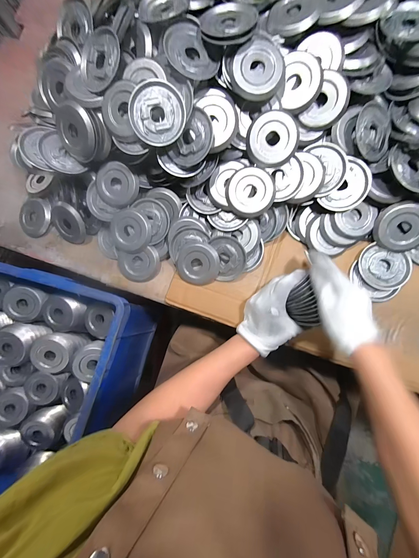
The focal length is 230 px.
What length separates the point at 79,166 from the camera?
1.448 feet

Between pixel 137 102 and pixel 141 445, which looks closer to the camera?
pixel 141 445

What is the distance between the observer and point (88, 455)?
0.743 ft

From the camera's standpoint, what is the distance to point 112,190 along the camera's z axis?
0.45 metres

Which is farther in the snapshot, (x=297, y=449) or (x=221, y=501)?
(x=297, y=449)

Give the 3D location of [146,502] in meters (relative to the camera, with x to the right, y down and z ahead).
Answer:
(-0.051, 0.181, 0.187)

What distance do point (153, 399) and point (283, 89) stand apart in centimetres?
52.5

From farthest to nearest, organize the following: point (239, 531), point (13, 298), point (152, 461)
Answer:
point (13, 298)
point (152, 461)
point (239, 531)

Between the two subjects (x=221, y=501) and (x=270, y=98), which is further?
(x=270, y=98)

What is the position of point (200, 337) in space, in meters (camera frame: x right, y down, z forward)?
(-0.021, 0.139, 0.547)

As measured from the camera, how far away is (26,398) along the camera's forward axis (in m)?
0.55

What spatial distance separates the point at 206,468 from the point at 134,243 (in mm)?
372

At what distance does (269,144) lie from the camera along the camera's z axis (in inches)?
15.23

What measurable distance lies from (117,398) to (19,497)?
1.346 ft

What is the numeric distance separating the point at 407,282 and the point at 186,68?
0.51 meters

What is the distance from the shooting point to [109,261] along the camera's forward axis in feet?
1.61

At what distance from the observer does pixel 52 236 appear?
0.52 m

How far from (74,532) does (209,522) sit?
97 mm

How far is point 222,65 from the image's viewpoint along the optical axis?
1.196 feet

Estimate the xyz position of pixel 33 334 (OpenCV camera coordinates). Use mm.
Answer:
(-395, 125, 519)

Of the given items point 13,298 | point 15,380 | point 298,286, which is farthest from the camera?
point 15,380

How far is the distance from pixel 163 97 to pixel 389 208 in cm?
41.2

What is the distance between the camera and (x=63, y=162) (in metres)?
0.43
